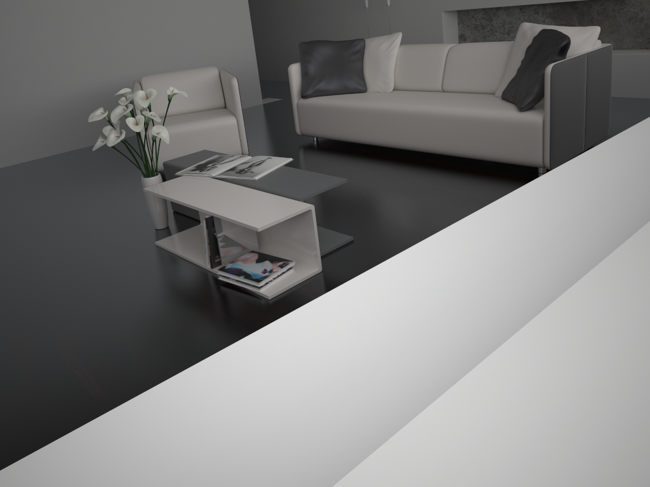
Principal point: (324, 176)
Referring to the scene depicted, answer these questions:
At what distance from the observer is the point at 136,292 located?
96.6 inches

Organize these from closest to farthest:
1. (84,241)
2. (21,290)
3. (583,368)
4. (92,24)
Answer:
(583,368) < (21,290) < (84,241) < (92,24)

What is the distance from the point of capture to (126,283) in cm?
254

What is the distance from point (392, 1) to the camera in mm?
6733

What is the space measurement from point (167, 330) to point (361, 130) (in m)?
2.42

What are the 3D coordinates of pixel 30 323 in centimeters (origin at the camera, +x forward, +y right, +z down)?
(229, -121, 60)

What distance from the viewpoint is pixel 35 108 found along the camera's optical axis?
5220 mm

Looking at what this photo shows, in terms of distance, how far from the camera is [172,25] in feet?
19.6

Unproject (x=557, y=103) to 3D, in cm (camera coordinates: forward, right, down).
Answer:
(312, 129, -41)

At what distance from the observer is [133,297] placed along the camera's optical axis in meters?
2.41

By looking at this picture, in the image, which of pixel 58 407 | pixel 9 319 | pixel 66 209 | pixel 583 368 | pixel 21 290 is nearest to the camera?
pixel 583 368

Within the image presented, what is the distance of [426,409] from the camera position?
0.87 ft

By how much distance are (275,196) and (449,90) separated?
2183mm

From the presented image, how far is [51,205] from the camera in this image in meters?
3.82

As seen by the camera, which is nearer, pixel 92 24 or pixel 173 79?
pixel 173 79

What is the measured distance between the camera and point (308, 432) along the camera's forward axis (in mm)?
343

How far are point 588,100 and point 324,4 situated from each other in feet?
16.0

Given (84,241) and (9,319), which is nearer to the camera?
(9,319)

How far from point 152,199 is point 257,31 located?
636 centimetres

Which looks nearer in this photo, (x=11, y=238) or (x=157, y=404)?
(x=157, y=404)

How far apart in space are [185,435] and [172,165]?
9.91ft

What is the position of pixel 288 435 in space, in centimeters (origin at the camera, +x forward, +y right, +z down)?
(34, -2, 16)

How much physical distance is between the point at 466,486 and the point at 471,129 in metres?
3.40
